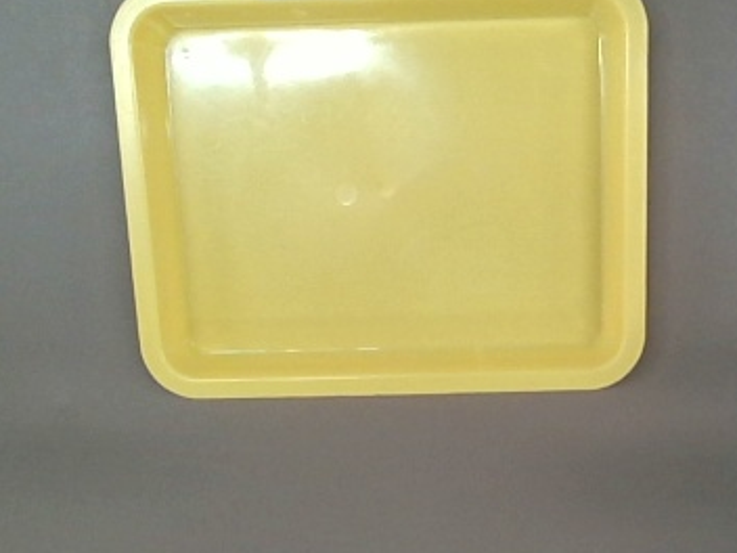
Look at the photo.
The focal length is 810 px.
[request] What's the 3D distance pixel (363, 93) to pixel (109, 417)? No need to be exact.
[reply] about 0.29 metres
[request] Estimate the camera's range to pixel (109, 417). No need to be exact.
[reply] about 0.60 metres
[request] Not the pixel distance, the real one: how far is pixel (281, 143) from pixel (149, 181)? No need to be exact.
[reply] about 0.09 metres
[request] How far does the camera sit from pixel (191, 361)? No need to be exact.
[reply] about 0.57 metres
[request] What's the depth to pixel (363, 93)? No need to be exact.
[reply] about 0.54 metres
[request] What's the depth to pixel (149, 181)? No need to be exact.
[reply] about 0.55 metres
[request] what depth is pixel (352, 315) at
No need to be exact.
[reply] about 0.56 metres
